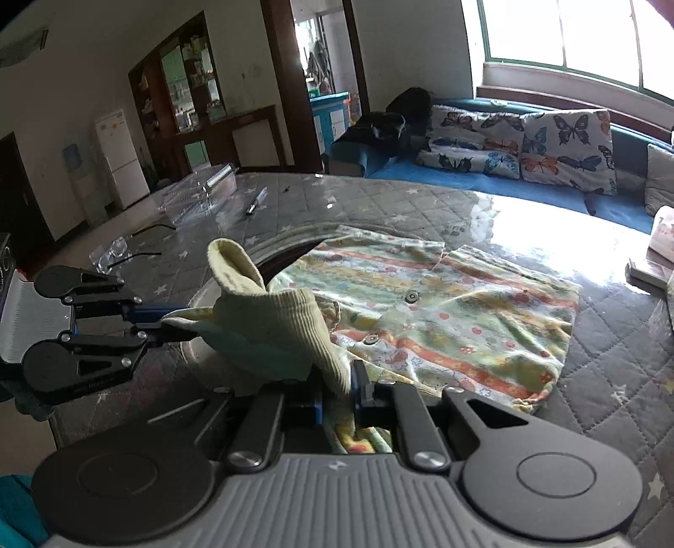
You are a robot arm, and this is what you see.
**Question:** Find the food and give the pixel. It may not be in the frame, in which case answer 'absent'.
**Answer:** absent

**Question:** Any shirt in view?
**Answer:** yes

